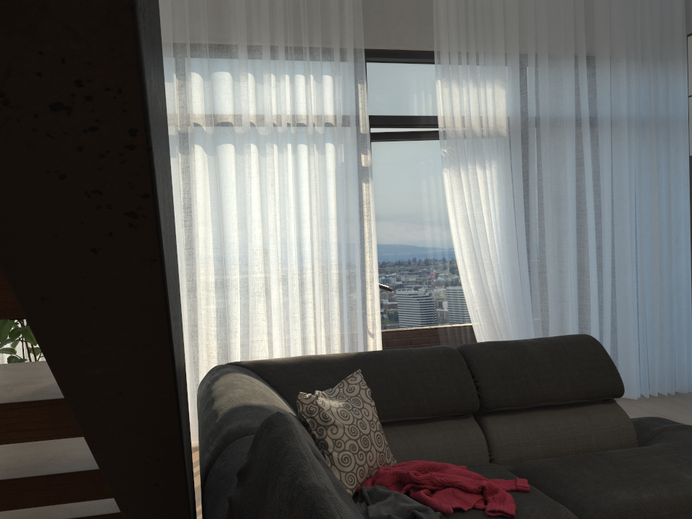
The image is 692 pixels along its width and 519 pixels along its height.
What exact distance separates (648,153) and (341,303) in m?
2.49

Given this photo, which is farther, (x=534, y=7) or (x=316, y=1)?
(x=534, y=7)

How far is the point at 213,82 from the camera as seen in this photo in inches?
157

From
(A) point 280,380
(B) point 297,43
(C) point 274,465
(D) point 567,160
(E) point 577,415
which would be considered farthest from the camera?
(D) point 567,160

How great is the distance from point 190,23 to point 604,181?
2.96m

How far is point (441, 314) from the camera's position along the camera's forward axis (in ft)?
15.3

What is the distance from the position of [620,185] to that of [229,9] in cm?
289

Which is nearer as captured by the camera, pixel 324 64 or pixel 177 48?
pixel 177 48

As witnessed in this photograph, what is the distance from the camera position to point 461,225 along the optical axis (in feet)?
13.7

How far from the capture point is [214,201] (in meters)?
3.86

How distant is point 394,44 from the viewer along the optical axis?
14.1 feet

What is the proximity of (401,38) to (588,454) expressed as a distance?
9.74 feet

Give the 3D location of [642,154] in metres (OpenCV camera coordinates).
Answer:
(2.15, -0.76, 4.69)

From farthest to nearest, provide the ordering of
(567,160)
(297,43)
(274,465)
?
1. (567,160)
2. (297,43)
3. (274,465)

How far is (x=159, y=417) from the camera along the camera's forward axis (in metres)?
0.65

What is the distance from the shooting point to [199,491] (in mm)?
3192

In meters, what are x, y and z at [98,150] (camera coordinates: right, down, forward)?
(-0.13, -0.06, 0.33)

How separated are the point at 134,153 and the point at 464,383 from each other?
233 centimetres

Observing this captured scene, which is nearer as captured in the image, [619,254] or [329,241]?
[329,241]

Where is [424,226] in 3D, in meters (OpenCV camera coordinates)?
(0.56, -0.24, 4.65)

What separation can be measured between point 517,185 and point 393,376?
227 cm

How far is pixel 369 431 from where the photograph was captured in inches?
86.4

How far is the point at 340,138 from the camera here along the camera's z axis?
13.3 ft
